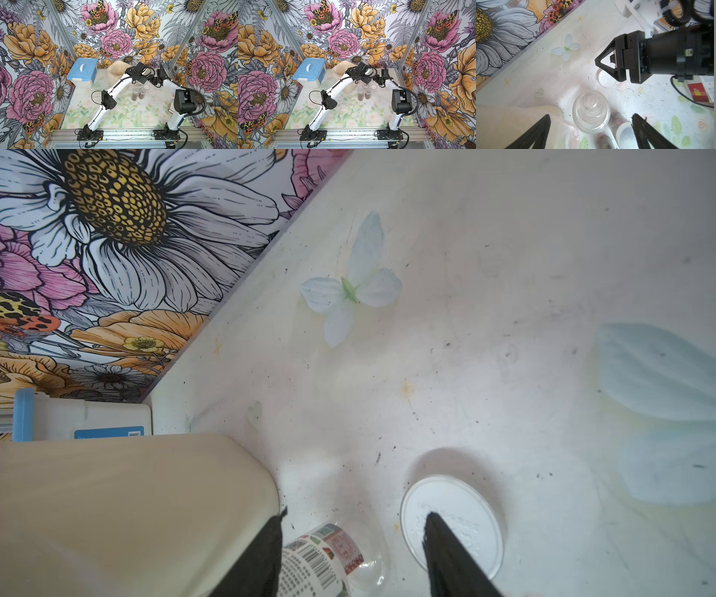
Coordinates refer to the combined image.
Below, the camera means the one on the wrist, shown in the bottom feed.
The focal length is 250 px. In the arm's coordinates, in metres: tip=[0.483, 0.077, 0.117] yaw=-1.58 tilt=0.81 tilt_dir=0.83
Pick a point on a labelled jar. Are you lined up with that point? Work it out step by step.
Labelled jar: pixel (322, 556)
Where the gripper would land, going straight down: (445, 464)
Offset right in the picture ≈ -0.062 m
Offset up in the picture ≈ -0.056 m
Picture right, in the arm's axes = (cos(yaw), sin(yaw)) = (cos(-1.58), sin(-1.58)) = (-0.009, -1.000)
Picture up, in the arm's axes = (-sin(yaw), cos(yaw)) = (1.000, -0.009)
Move = offset right × picture right + offset up × picture up = -0.062 × (-0.009, -1.000) + (-0.056) × (1.000, -0.009) = (-0.055, 0.063) m
New position = tip + move = (0.483, 0.077) + (-0.055, 0.063) = (0.428, 0.140) m
Length of the move = √((-0.055)² + 0.063²) = 0.084 m
Lined up (within 0.02 m)? 0.084 ≥ 0.02, so no
